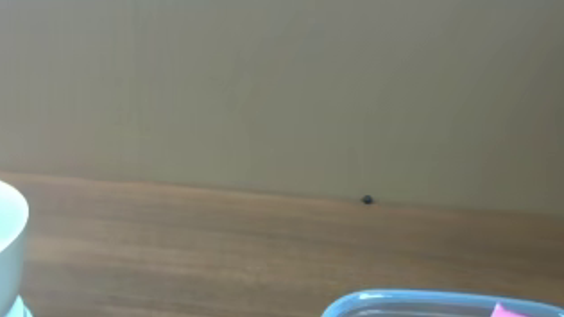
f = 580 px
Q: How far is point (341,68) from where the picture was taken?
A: 58.7 cm
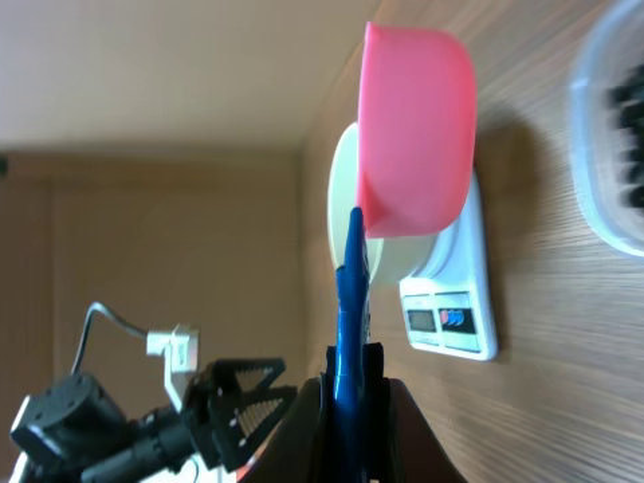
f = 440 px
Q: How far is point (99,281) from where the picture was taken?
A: 110.5 cm
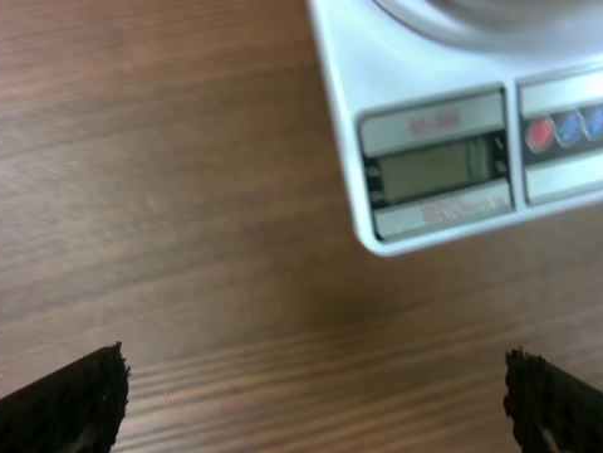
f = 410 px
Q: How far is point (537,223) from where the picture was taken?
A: 20.1 cm
